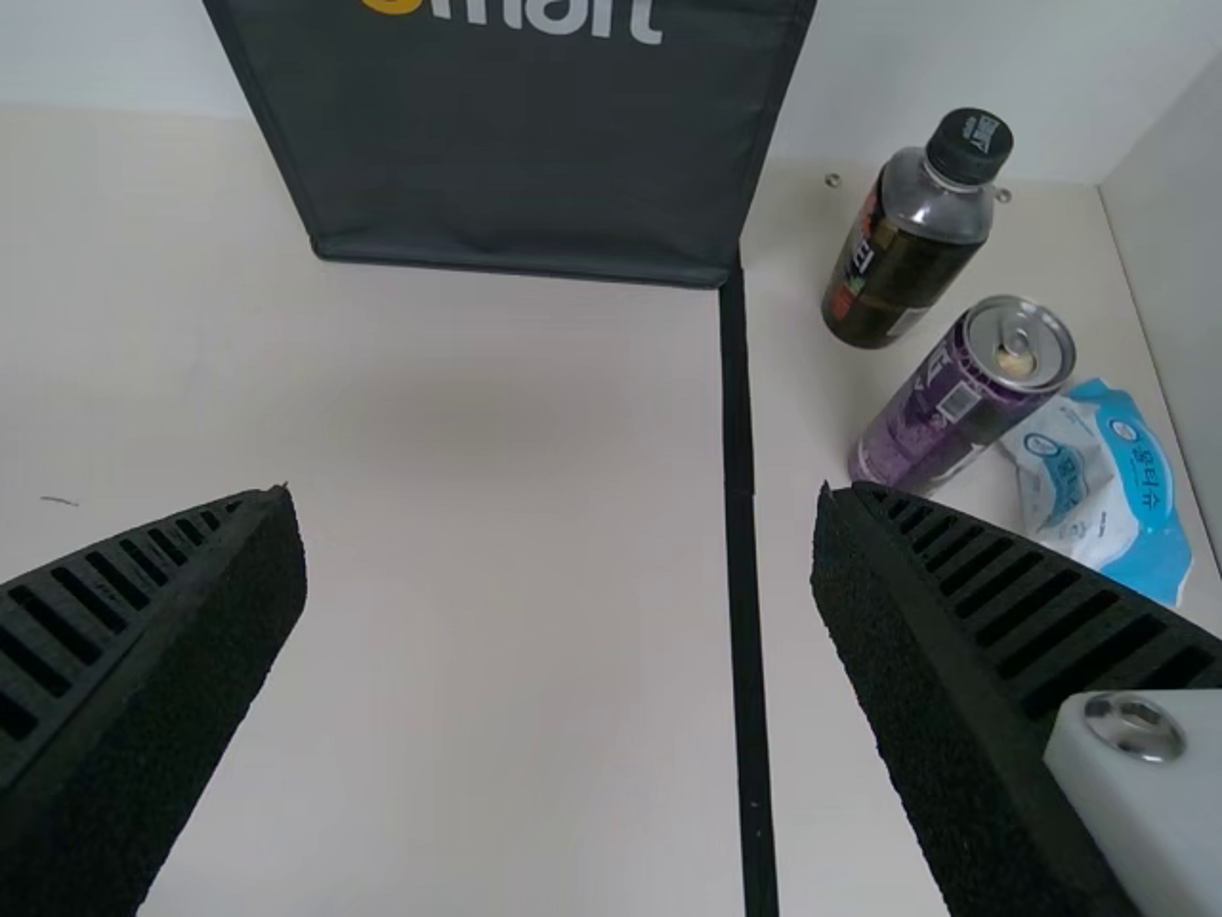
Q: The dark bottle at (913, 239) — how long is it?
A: 6.4in
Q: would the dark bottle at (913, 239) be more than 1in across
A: yes
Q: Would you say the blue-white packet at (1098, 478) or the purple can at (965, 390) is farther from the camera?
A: the blue-white packet
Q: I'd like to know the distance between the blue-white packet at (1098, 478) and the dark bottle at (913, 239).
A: 6.9in
